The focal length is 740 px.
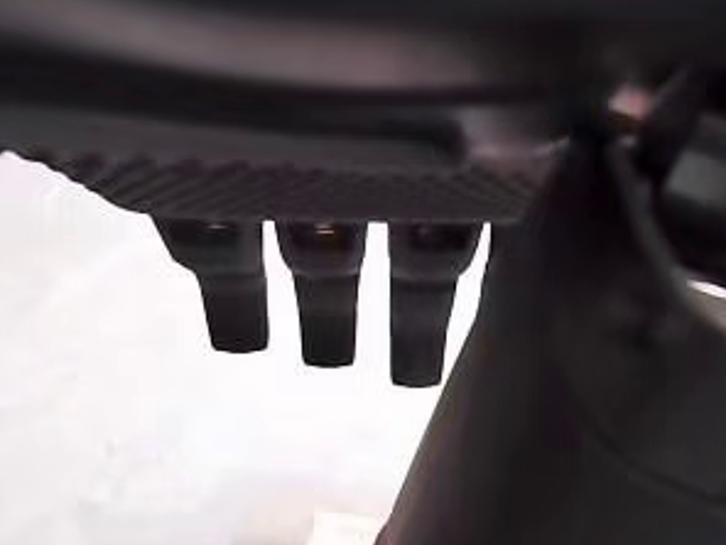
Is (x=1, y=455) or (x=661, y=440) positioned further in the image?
(x=1, y=455)

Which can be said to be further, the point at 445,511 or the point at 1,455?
the point at 1,455

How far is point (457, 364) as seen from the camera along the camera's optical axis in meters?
0.07

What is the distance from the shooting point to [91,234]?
0.50m

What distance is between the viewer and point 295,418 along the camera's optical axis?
1.448ft

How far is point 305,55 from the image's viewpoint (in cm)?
5.4

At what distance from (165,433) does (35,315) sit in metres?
0.12

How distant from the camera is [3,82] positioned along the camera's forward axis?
5.9cm

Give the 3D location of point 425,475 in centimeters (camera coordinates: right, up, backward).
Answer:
(0.6, -2.0, -7.1)

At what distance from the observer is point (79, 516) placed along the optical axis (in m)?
0.44

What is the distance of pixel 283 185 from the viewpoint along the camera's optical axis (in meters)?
0.07

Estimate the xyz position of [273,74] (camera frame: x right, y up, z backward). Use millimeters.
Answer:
(-6, 13, -55)

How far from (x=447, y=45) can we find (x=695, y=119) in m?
0.02

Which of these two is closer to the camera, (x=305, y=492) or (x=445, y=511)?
(x=445, y=511)

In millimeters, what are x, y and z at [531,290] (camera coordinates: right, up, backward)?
(14, -2, -60)

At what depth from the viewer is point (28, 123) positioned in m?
0.06

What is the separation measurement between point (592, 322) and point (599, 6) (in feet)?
0.07

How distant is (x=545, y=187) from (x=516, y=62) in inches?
0.48

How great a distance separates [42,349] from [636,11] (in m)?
0.48

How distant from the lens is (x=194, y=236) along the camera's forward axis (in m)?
0.14

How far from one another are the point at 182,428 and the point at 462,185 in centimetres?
40.9
